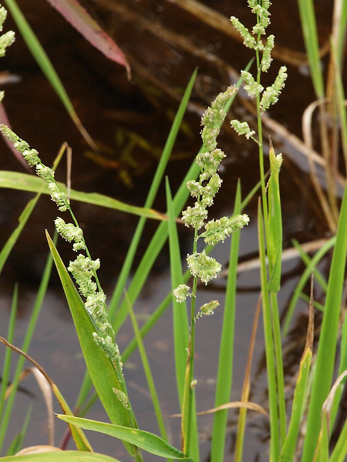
How long does the spikelet cluster at (205, 200) measure from end to end?
Options: 13 centimetres | 7 centimetres
7 centimetres
Is the width of the spikelet cluster at (205, 200) above 4.7 centimetres?
Options: No | Yes
No
